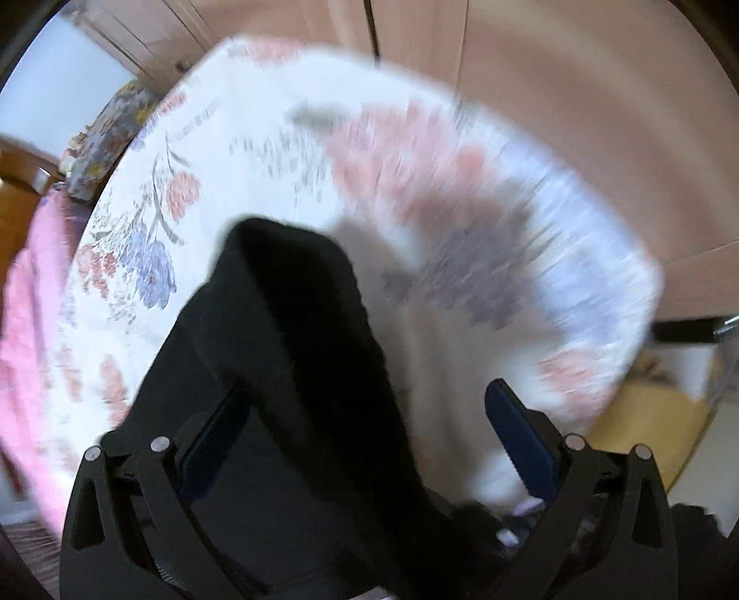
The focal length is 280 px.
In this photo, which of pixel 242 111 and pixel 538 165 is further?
pixel 242 111

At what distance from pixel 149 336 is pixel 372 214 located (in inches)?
9.30

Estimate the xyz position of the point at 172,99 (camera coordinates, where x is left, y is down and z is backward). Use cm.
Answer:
(27.6, -28.7, -24.9)

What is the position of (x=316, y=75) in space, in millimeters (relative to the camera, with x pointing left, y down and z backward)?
(54, -233, -218)

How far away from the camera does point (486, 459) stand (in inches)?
6.77

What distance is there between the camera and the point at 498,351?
7.04 inches

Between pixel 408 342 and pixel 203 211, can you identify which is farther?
pixel 203 211

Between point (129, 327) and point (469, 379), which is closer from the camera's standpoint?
point (469, 379)

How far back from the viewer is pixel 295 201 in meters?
0.20

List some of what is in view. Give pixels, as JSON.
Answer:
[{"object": "black pants", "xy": [300, 333]}]

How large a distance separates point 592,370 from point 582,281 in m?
0.07

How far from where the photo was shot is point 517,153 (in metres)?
0.19

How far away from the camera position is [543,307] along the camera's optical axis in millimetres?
177

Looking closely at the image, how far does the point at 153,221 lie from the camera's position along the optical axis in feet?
0.74

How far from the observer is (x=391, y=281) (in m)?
0.19

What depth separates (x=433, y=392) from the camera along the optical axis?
0.18 meters

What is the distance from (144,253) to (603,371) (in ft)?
1.42

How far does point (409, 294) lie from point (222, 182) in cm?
19.2
